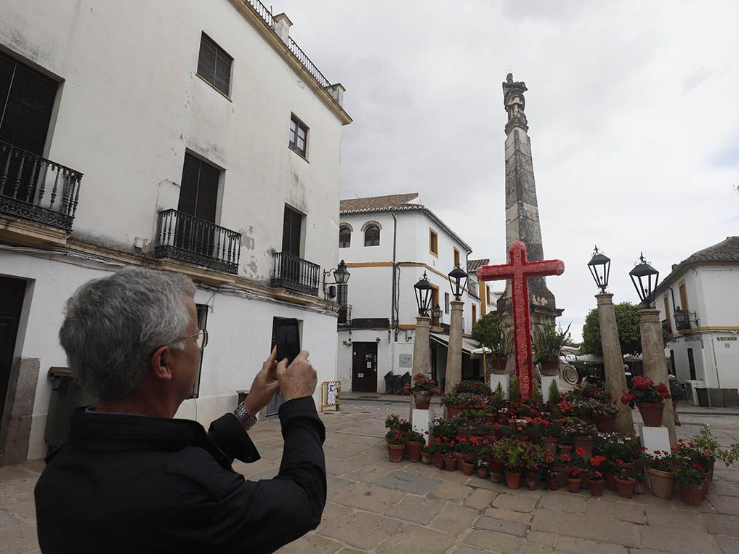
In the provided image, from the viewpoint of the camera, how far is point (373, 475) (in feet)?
17.9

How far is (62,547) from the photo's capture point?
93 centimetres

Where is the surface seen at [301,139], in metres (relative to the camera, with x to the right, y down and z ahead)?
(-2.04, -4.19, 12.02)

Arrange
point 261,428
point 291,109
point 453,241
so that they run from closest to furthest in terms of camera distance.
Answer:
1. point 261,428
2. point 291,109
3. point 453,241

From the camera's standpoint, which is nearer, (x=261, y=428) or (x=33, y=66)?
(x=33, y=66)

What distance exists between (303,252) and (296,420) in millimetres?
10456

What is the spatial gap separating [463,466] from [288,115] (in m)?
9.84

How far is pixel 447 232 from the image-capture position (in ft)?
76.6

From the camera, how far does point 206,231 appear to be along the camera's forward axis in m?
8.32

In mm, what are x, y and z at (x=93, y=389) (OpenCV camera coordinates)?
(-758, 309, 1094)

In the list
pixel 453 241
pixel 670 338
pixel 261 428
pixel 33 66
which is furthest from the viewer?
pixel 453 241

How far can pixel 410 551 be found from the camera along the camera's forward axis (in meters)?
3.34

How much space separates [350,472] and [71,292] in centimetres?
511

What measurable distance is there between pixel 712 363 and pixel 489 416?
15.4 meters

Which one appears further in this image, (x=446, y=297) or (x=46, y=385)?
(x=446, y=297)

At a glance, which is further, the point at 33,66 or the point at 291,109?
the point at 291,109

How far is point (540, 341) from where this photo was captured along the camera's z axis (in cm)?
738

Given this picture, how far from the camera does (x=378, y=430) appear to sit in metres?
8.86

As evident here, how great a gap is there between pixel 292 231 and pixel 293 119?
3.40 metres

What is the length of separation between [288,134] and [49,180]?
21.0 ft

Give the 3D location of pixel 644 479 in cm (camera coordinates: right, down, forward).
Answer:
(341, 250, 496)

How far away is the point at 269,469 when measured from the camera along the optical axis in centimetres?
547

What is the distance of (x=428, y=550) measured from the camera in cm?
337
